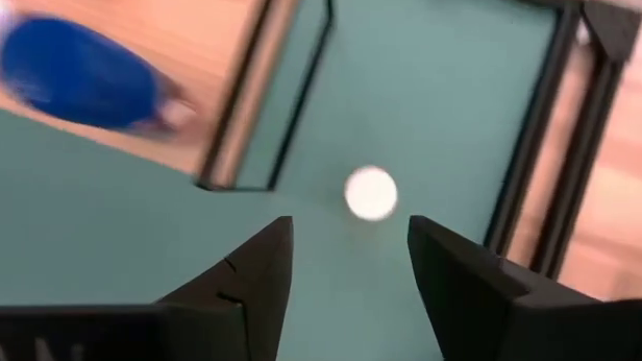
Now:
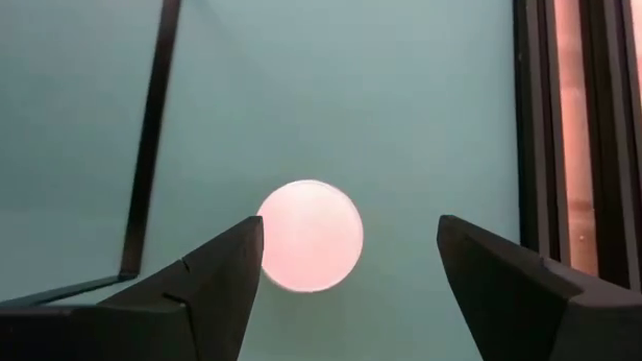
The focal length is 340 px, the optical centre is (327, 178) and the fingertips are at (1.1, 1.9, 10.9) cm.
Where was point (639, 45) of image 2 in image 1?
[611, 125]
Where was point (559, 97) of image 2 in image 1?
[540, 153]
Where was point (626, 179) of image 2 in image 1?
[561, 220]
